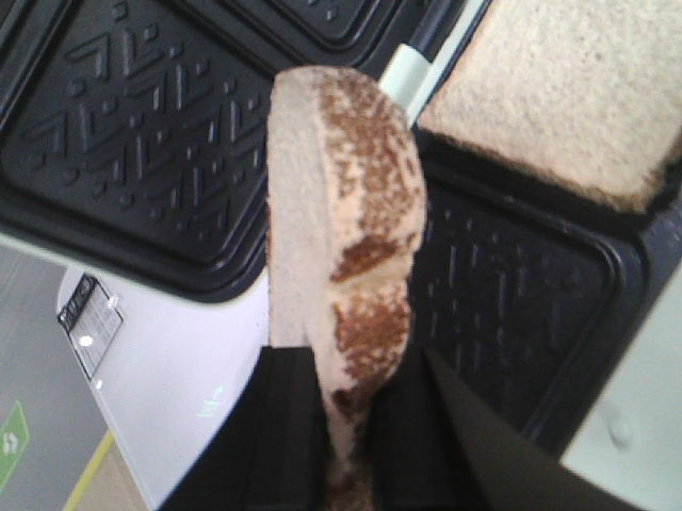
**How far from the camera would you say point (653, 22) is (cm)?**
19.1 cm

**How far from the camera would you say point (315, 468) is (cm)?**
8.4 cm

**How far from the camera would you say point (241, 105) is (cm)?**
24.0 cm

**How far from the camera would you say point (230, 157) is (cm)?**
24.6 cm

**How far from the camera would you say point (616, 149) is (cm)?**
18.8 cm

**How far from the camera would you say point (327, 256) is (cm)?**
8.3 cm

